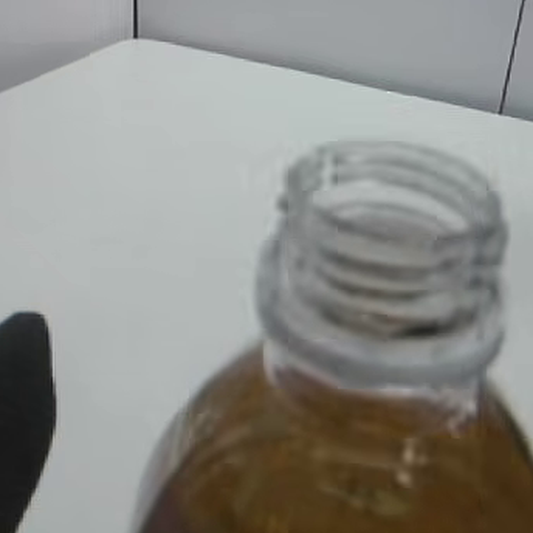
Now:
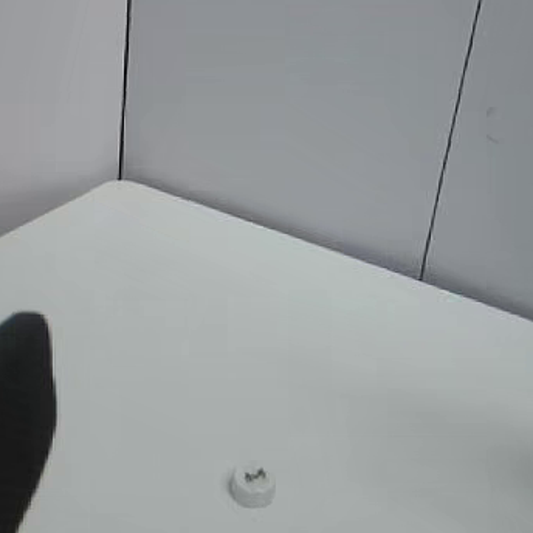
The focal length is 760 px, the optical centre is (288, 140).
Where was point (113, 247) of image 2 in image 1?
[134, 95]
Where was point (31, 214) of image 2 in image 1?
[30, 69]
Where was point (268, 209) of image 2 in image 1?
[308, 56]
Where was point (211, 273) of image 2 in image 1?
[255, 116]
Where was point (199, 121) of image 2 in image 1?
out of view
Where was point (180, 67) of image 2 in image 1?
out of view
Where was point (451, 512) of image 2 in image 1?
out of view
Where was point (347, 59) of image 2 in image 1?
out of view
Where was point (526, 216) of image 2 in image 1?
out of view
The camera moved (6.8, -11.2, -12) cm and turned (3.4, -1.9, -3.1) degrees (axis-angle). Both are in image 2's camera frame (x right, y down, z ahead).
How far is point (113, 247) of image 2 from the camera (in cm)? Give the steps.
Match in image 1: (134, 95)
Lens distortion: small
With the camera's turn undone = (134, 95) rotated by (-3.4, 1.9, 3.1) degrees = (162, 133)
Parallax in y = 133 − 247 = -114 px
Pixels from centre = 133 − 140 = -7 px
Depth = (focal length × move down − pixels from centre × move ahead) / parallax = (760 × (-11.2) − (-7) × (-12)) / (-114) = (-8512 − 84) / (-114) = -8596 / (-114) = 75.4 cm
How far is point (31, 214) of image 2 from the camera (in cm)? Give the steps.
Match in image 1: (30, 69)
Lens distortion: small
With the camera's turn undone = (30, 69) rotated by (-3.4, 1.9, 3.1) degrees = (62, 102)
Parallax in y = 102 − 214 = -112 px
Pixels from centre = 102 − 140 = -38 px
Depth = (focal length × move down − pixels from centre × move ahead) / parallax = (760 × (-11.2) − (-38) × (-12)) / (-112) = (-8512 − 456) / (-112) = -8968 / (-112) = 80.1 cm
